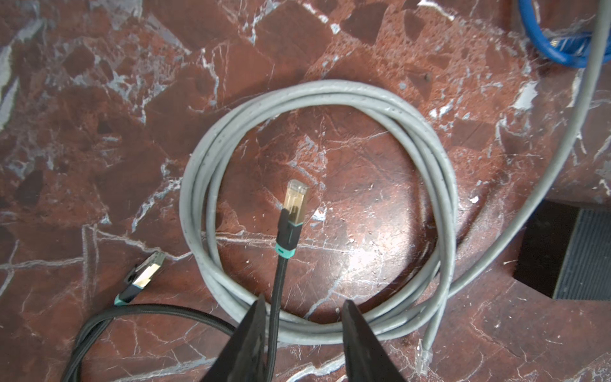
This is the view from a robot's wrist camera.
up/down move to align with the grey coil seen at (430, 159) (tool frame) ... 4.0cm up
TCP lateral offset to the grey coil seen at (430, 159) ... 8.8cm to the right
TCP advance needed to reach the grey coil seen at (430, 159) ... 7.8cm
